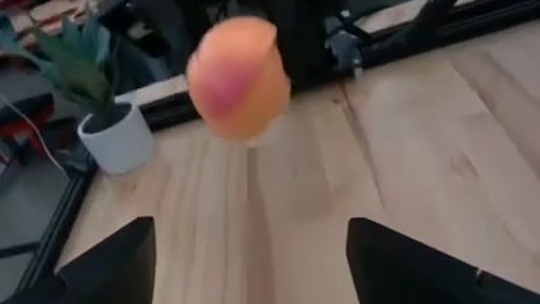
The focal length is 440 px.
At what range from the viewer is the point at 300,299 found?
38.5cm

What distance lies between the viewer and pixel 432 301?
7.6 centimetres

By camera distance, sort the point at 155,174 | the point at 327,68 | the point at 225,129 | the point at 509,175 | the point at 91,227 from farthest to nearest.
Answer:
the point at 327,68 > the point at 155,174 > the point at 91,227 > the point at 509,175 > the point at 225,129

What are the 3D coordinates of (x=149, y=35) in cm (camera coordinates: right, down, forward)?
(-8.0, -7.7, 28.6)

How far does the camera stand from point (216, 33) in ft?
0.622

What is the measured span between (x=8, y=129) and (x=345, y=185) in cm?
269.4

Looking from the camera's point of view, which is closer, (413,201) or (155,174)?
(413,201)

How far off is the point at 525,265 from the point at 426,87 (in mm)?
279

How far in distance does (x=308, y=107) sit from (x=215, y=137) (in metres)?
0.139

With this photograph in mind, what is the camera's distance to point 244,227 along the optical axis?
0.472m

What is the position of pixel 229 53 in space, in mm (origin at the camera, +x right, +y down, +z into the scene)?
(-17, -41, 186)

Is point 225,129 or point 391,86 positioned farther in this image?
point 391,86

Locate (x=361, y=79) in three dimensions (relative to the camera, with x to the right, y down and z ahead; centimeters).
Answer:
(12.6, -10.2, 64.2)

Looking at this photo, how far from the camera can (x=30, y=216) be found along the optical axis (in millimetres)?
2212

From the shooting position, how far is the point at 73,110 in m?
2.861

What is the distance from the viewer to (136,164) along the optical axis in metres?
0.630

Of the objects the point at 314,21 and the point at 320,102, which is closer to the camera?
the point at 314,21

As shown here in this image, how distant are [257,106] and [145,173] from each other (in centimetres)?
45.3

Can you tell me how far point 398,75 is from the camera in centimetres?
62.3

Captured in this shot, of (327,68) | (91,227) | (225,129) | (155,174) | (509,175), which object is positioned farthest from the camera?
(327,68)

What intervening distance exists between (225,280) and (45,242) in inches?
10.35

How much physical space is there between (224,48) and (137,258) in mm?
123

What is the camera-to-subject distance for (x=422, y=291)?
0.257 ft
